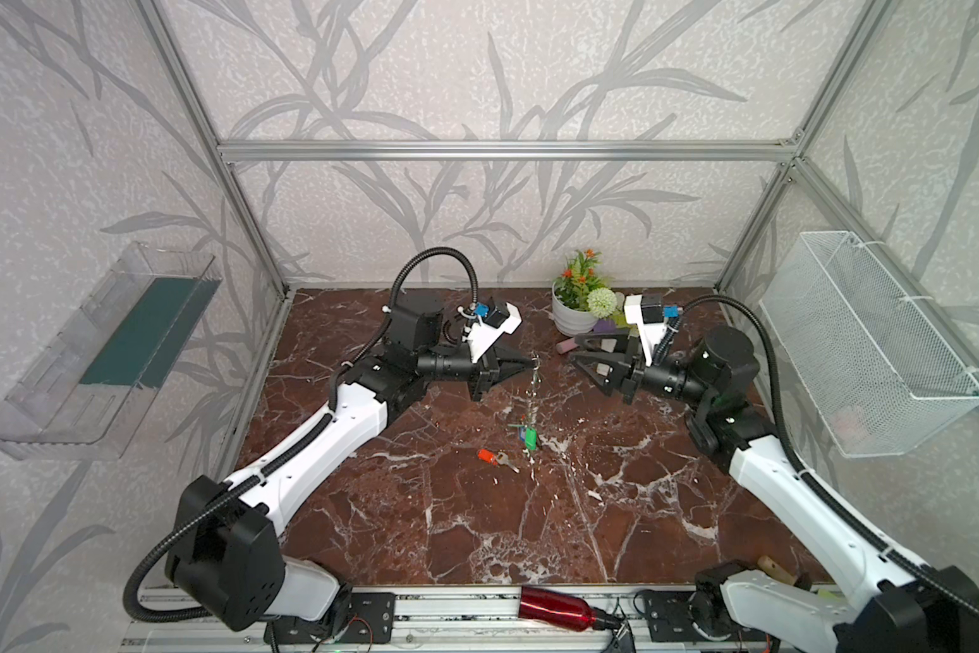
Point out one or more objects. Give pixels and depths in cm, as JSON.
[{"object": "white wire mesh basket", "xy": [876, 373], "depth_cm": 65.2}]
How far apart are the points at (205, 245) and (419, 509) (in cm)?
69.2
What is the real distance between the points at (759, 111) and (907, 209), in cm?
33.1
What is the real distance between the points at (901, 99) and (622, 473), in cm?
79.3
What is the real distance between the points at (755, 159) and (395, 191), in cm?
79.1
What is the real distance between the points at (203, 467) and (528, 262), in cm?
87.6
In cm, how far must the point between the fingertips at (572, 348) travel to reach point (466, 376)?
16.2
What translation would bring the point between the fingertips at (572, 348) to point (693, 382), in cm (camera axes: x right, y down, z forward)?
14.8, 4.3, -6.3
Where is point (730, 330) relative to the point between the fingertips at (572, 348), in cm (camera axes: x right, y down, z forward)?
17.8, -2.8, -10.3
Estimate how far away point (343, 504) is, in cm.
87.9
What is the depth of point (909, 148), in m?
0.749
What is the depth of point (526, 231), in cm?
116.8
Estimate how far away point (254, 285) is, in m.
1.170
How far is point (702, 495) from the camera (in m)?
0.887
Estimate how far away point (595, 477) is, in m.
0.909
